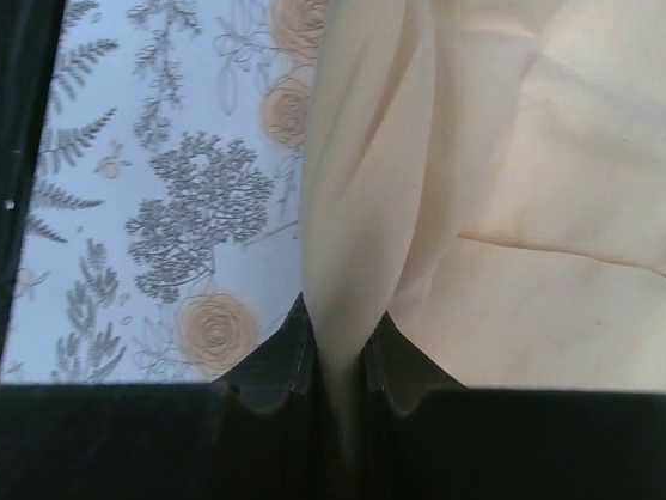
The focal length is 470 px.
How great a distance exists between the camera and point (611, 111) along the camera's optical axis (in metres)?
0.169

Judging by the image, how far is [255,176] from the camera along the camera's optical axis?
207 mm

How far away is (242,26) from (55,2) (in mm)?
91

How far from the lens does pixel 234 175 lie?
209 millimetres

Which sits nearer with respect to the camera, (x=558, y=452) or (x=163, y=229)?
(x=558, y=452)

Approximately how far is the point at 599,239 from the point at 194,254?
0.563 ft

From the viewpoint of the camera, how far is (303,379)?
0.268ft

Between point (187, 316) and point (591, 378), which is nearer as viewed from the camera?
point (591, 378)

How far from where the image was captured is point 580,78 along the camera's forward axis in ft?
0.557

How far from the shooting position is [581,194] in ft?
0.577

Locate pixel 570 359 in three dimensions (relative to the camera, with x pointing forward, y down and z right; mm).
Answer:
(184, 44, 95)

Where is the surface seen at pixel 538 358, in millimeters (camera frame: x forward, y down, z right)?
(185, 43, 82)

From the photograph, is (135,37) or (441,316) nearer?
(441,316)

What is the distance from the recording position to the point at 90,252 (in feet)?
0.748

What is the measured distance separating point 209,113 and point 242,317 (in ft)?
0.304

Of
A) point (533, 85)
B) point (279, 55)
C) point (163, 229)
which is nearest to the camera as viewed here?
point (533, 85)

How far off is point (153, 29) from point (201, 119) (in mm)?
45

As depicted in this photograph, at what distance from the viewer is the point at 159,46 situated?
0.207 meters

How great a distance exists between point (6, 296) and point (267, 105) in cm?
16.7

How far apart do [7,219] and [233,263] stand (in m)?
0.120

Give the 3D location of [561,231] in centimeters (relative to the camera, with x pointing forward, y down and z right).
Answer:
(17.9, -0.7, 8.9)

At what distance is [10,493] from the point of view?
0.030m

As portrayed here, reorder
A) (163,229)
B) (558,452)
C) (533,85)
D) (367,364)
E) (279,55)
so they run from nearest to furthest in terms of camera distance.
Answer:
(558,452) < (367,364) < (533,85) < (279,55) < (163,229)
